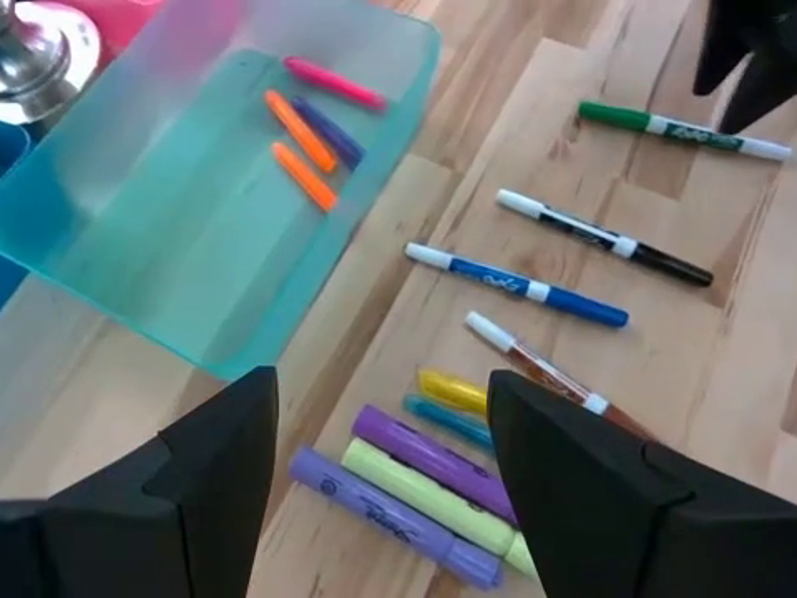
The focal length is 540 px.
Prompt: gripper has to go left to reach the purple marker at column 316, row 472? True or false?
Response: True

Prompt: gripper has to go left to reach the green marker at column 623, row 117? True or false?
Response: False

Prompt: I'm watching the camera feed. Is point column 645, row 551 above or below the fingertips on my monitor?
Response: Below

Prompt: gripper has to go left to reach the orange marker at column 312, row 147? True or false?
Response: True

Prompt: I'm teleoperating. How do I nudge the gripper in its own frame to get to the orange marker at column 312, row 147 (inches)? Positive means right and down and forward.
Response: [-1.3, -1.2, 11.5]

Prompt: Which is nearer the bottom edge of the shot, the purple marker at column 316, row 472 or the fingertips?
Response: The purple marker at column 316, row 472

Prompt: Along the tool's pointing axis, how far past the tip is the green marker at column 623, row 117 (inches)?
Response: 11.6

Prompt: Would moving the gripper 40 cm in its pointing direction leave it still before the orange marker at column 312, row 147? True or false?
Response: False

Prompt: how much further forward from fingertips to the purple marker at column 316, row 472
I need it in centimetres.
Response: 14.1

